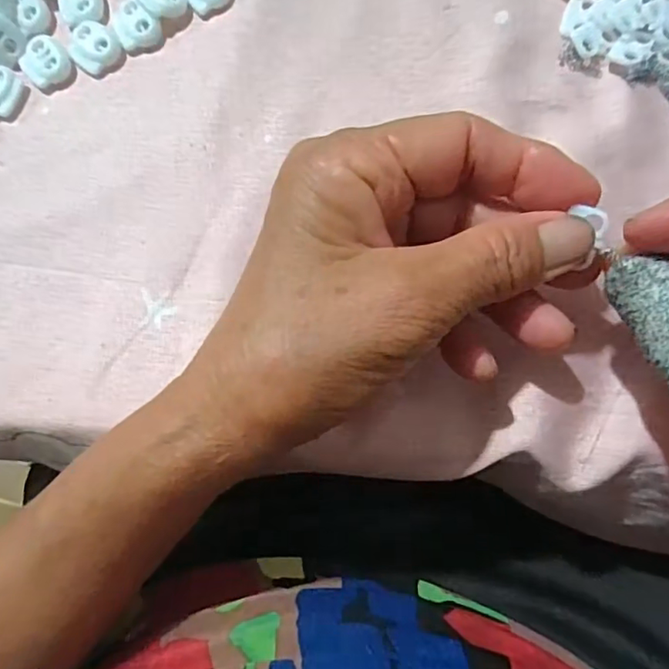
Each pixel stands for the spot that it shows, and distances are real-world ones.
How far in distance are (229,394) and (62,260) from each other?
118 mm

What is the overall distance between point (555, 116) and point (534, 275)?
0.301 feet

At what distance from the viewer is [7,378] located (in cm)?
21.3

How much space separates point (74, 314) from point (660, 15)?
250 millimetres

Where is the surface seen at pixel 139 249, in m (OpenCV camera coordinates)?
(-0.078, -0.034, 0.216)

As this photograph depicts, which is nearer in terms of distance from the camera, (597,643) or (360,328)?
(360,328)

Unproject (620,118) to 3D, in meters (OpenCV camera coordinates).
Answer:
(0.107, -0.081, 0.211)

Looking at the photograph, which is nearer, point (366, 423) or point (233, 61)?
point (366, 423)

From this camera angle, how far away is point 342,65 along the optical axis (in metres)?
0.222

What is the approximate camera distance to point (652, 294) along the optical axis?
15.5 cm

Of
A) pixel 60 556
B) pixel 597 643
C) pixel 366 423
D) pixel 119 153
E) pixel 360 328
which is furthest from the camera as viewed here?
pixel 597 643

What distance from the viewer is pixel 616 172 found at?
0.207 m

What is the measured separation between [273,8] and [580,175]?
14.6 centimetres

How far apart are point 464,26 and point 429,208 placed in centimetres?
10.0

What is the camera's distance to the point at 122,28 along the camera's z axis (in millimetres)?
227

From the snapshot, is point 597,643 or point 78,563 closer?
point 78,563

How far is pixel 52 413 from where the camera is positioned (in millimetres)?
211

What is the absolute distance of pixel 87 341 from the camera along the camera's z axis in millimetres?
212

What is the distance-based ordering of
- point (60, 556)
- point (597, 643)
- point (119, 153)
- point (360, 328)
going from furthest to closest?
point (597, 643), point (119, 153), point (60, 556), point (360, 328)

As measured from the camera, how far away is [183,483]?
15.3 centimetres

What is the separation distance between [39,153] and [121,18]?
0.066 metres

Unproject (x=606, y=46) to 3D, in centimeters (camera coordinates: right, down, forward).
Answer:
(10.3, -10.9, 21.2)

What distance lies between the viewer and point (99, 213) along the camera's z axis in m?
0.219
